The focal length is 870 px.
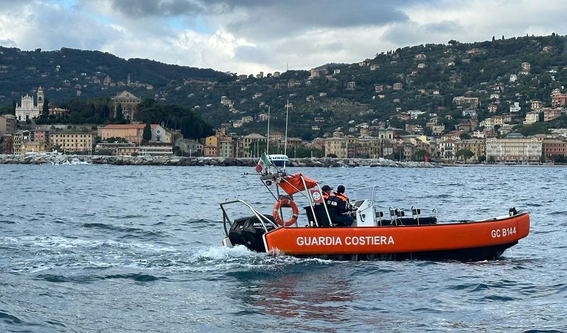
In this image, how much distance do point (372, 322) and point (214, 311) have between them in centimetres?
226

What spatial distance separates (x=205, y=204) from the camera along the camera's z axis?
30.7 metres

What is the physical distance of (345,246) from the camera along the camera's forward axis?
599 inches

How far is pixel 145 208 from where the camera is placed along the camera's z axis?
28719 millimetres

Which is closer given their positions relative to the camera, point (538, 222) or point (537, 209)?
point (538, 222)

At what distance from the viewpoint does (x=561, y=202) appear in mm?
34500

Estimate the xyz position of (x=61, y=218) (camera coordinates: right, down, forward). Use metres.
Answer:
(-6.27, 1.48, 24.42)

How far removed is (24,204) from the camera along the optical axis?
29.7 metres

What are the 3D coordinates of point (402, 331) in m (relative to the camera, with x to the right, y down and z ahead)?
(1.51, 2.10, 10.98)

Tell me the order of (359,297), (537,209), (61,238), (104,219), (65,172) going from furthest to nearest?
(65,172)
(537,209)
(104,219)
(61,238)
(359,297)

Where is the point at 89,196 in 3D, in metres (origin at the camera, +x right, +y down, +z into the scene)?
(-7.94, 1.21, 35.41)

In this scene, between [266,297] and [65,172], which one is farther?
[65,172]

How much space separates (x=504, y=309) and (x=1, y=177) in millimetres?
50294

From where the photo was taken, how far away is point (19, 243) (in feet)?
59.6

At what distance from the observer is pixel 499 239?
1588 cm

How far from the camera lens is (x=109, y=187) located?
43281 millimetres

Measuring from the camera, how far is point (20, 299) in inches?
491

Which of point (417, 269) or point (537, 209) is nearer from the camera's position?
point (417, 269)

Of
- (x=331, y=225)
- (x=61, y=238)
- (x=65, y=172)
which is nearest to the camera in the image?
(x=331, y=225)

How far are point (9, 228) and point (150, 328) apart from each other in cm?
1132

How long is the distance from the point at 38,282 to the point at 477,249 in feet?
25.2

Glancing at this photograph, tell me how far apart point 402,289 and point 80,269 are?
554 cm

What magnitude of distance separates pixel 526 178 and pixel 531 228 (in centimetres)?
5146
